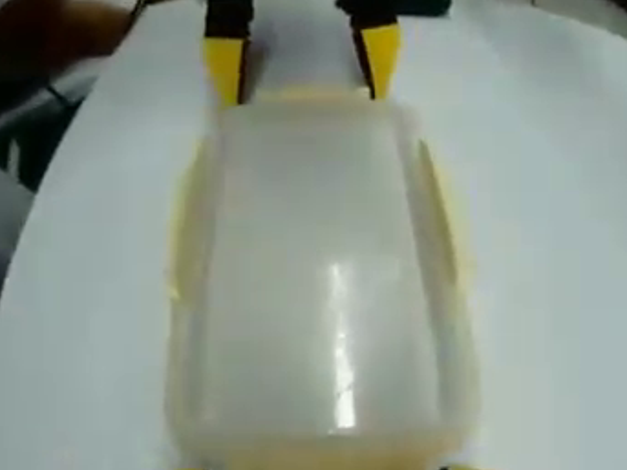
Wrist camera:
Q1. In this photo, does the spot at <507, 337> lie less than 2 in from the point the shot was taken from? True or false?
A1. false

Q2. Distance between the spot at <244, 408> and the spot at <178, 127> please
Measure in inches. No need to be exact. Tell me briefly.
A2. The distance from the spot at <244, 408> to the spot at <178, 127> is 6 in.

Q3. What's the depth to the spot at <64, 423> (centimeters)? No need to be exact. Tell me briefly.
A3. In camera coordinates, the spot at <64, 423> has a depth of 12 cm.

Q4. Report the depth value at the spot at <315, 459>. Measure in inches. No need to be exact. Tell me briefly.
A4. The camera sees the spot at <315, 459> at a depth of 4 in.

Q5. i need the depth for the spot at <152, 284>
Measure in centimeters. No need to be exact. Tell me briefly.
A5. The spot at <152, 284> sits 15 cm from the camera.

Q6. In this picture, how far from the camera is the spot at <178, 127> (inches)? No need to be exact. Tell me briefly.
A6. The distance from the camera to the spot at <178, 127> is 8 in.

